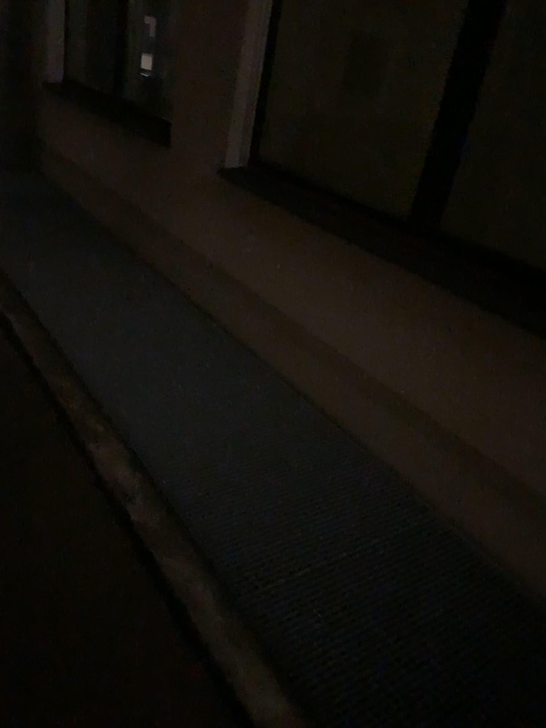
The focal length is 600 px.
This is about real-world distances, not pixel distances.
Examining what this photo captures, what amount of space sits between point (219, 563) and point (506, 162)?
6.37 ft

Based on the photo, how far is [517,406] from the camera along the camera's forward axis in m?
1.98

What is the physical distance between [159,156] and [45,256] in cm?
98

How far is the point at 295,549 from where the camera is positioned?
1957 millimetres

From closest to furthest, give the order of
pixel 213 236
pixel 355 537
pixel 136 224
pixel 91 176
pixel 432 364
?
pixel 355 537, pixel 432 364, pixel 213 236, pixel 136 224, pixel 91 176

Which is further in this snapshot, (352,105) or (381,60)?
(352,105)

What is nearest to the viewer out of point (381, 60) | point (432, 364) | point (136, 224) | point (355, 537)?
point (355, 537)

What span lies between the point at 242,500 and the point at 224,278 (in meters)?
1.62

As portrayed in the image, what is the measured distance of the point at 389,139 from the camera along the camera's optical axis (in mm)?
3014

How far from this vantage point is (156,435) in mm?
2383

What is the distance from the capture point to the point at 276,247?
9.75ft

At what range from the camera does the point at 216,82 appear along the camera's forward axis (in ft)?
10.7

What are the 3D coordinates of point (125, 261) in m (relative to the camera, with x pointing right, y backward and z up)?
(-0.99, -4.07, 0.64)

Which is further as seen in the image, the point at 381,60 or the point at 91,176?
the point at 91,176

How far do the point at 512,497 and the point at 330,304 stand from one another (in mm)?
1115

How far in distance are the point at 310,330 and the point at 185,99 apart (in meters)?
1.63

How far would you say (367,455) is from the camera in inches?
99.8

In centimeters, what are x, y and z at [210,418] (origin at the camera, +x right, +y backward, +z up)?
(-26, -256, -26)

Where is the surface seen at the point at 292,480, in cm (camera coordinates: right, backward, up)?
(8, -228, -47)

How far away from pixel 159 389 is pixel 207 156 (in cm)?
149

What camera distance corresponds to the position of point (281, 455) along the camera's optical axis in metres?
2.41

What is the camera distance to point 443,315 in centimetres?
219
